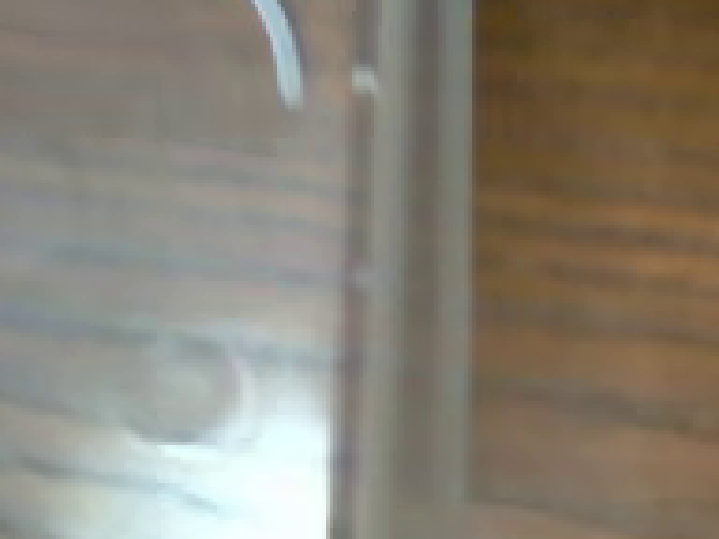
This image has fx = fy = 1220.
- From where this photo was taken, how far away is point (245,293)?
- 18.9 cm
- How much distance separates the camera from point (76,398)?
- 19.3 cm
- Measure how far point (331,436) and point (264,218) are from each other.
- 3.6 cm
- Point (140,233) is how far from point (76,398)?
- 2.8 cm
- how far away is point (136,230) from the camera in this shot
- 18.8 cm
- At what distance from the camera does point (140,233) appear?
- 18.8 cm
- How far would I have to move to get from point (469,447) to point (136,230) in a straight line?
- 6.2 cm
